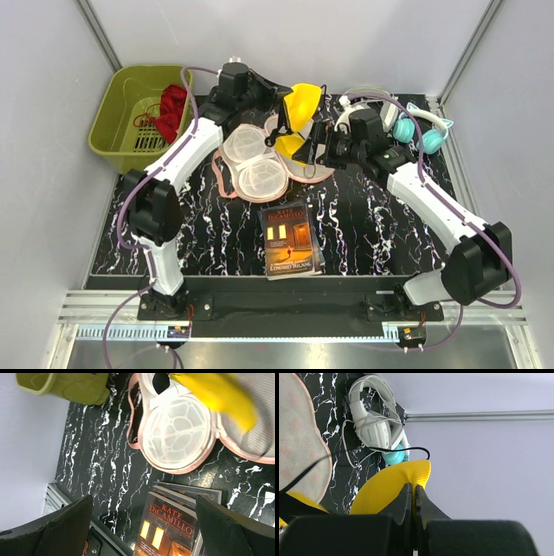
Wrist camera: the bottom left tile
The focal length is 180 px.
Input: Is the bag seen at <177, 436> leftward or rightward of the gripper?
Output: right
